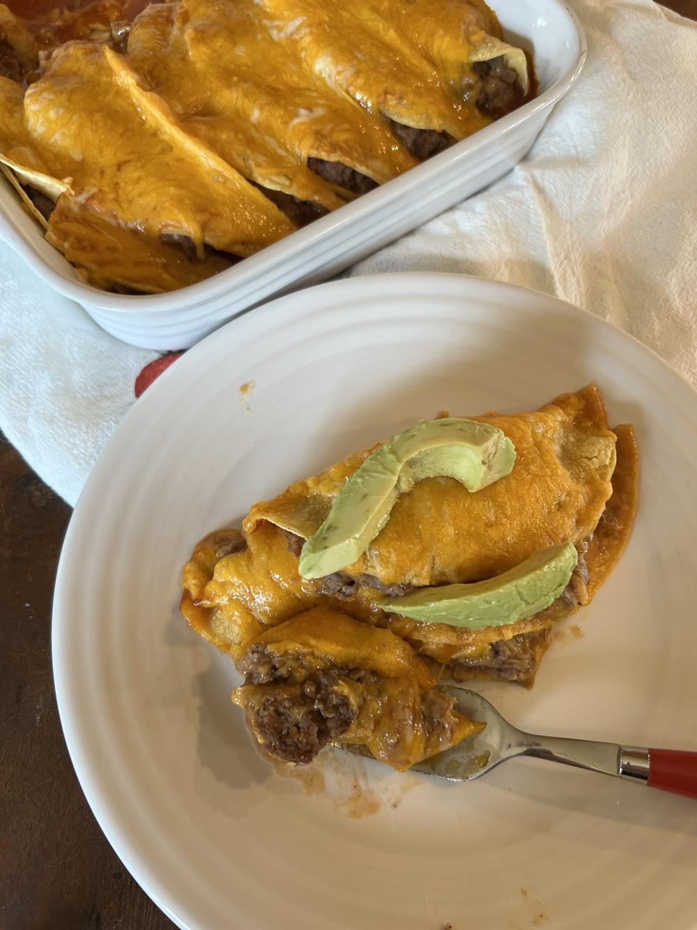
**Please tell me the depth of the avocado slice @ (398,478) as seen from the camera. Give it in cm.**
I'd estimate 34.6 centimeters.

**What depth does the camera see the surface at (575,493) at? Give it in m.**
0.379 meters.

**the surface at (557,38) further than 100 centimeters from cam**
No.

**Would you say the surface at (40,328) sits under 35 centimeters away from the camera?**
No.

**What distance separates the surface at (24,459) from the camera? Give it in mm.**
Its depth is about 429 millimeters.

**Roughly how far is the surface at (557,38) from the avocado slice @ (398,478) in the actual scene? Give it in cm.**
25.5 centimeters

